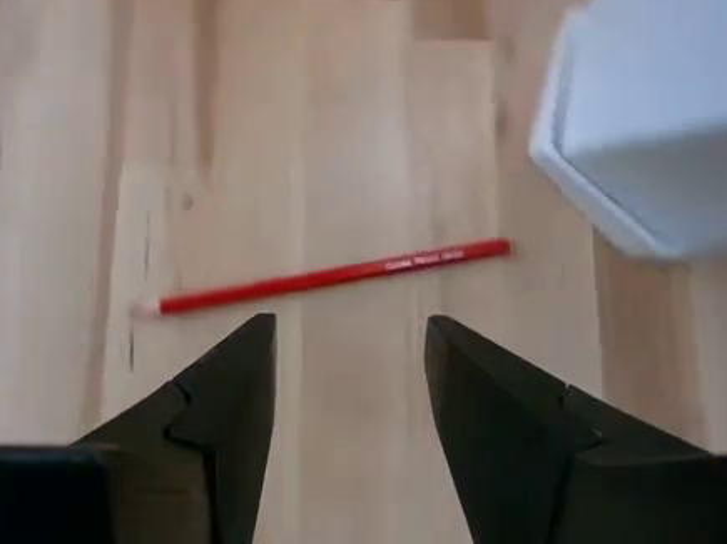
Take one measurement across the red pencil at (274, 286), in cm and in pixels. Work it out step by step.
Physical size ≈ 17.3 cm
Opposite edges: (136, 311), (510, 245)
Size in the image = sqrt((510 - 136)^2 + (311 - 245)^2) = 380 px
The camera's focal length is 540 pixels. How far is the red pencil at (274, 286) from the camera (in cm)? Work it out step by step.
Depth = focal length * physical size / size in the image = 540 * 17.3 / 380 = 24.6 cm
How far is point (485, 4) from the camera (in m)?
0.270
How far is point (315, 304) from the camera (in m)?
0.246
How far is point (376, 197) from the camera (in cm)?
25.4
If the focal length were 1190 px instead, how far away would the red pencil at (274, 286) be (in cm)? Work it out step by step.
Depth = focal length * physical size / size in the image = 1190 * 17.3 / 380 = 54.2 cm
